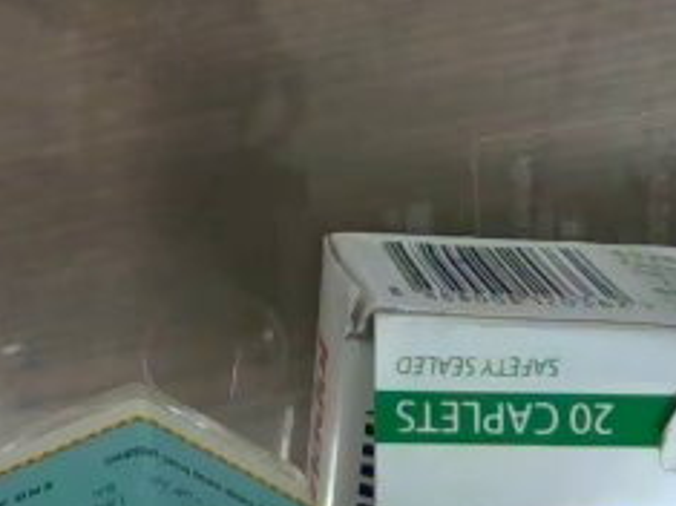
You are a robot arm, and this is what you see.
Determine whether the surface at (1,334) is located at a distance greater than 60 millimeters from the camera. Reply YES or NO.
YES

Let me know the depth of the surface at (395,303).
10.2 centimeters

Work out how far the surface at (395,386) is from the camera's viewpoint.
10.2 centimeters

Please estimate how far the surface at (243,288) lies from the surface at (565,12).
5.6 centimeters

